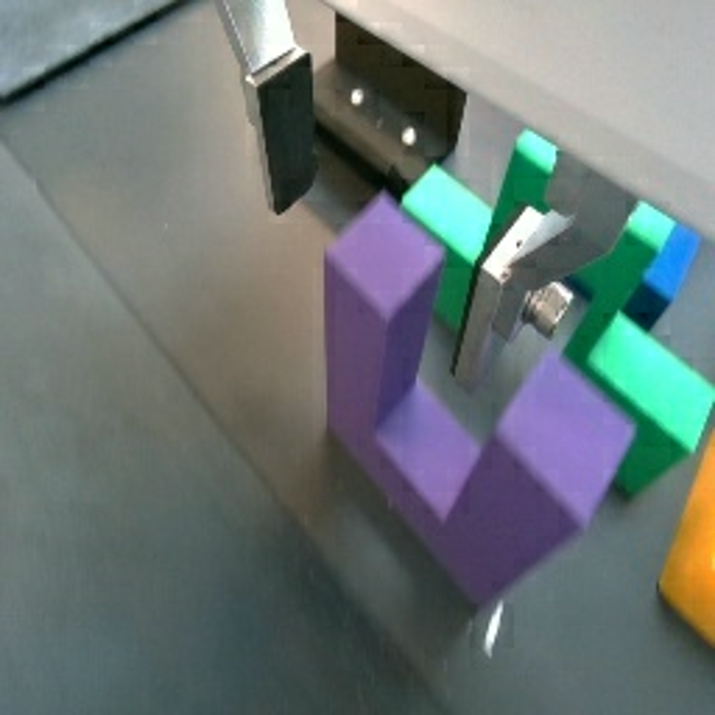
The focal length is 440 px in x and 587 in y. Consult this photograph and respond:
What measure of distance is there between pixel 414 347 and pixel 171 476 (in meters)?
0.107

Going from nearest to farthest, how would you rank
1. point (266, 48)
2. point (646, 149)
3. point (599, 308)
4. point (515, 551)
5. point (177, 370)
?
point (646, 149) < point (266, 48) < point (515, 551) < point (599, 308) < point (177, 370)

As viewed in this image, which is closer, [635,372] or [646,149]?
[646,149]

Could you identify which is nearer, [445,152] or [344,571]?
[344,571]

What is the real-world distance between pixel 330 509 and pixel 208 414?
0.072 metres

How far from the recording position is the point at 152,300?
0.863 feet

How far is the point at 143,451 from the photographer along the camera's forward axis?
18.0cm

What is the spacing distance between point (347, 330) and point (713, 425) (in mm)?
218

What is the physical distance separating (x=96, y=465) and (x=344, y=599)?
10.8cm

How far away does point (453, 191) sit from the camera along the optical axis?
0.792ft

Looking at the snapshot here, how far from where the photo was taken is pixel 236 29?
0.381 ft

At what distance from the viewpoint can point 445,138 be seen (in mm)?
318

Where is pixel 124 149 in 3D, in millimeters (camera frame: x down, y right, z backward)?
(-115, -166, -318)

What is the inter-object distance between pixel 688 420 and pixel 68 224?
35.9cm

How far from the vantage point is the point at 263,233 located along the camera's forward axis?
28.7 cm

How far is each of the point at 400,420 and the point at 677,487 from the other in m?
0.151

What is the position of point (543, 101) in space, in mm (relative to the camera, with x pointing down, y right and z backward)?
(-29, 29, -65)

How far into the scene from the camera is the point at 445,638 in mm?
192

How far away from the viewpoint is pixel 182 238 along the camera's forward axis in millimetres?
283

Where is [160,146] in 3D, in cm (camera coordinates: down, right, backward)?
(-11.7, -14.0, -32.0)

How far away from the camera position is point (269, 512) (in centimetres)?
19.5

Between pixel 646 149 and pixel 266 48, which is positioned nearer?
pixel 646 149

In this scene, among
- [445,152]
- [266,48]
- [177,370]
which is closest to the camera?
[266,48]
